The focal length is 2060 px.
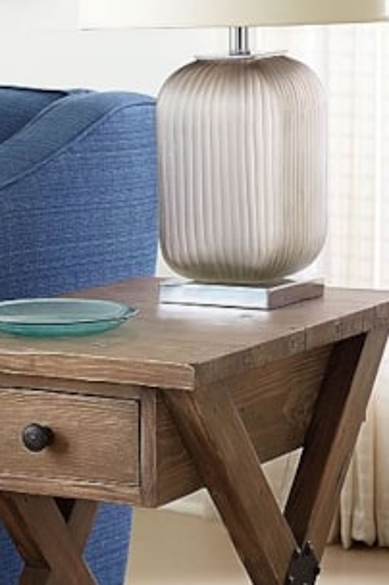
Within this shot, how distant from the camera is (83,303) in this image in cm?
245

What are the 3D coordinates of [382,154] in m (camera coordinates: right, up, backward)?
(0.33, 0.25, -3.71)

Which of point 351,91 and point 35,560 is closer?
point 35,560

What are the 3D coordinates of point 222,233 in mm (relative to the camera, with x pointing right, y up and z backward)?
(34, 72, -2538)

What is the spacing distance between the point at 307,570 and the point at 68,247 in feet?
1.94

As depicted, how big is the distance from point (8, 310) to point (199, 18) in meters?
0.41

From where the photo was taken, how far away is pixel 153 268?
3.02 meters

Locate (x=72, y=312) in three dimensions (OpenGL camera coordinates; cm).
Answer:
(-14, -2, -238)

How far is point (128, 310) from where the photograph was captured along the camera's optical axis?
2.40 meters

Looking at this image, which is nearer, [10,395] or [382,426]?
[10,395]

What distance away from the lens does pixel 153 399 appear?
2.20 m

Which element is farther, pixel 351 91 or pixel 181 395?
pixel 351 91

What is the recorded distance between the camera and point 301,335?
2398 millimetres

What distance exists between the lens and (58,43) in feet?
13.6

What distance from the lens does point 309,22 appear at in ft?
8.11

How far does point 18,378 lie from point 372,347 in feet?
1.77

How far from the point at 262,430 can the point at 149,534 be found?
1515 mm

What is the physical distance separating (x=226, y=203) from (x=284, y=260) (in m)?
0.11

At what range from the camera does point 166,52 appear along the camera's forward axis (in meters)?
3.99

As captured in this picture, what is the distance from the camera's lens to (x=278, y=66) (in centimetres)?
255

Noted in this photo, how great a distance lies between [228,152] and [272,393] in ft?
0.98
